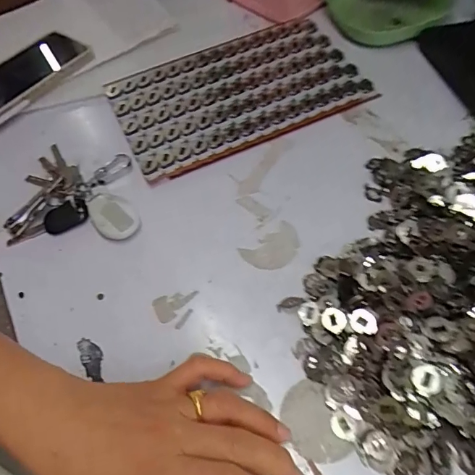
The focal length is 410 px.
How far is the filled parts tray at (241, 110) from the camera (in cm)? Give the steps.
Edge pixels: (125, 140), (344, 54)
True size ≈ 26.1 cm
Apparent size = √((344 − 125)² + (140 − 54)²) = 235 px
Distance from the camera = focal length × true size / apparent size = 410 × 26.1 / 235 = 45.5 cm
